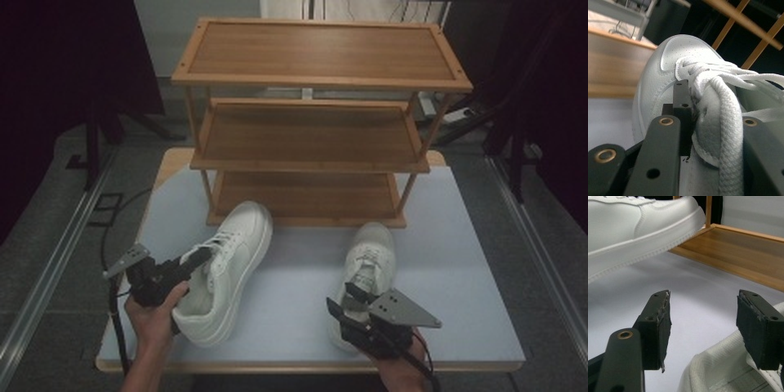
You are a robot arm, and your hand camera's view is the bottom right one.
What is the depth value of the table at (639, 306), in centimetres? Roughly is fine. 29 centimetres
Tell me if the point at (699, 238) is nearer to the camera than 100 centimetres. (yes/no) yes
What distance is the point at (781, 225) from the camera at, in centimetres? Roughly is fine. 167 centimetres
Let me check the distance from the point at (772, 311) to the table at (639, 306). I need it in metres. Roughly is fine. 0.25 metres
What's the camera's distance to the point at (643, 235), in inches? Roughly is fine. 9 inches
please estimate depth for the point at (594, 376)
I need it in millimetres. 63 millimetres
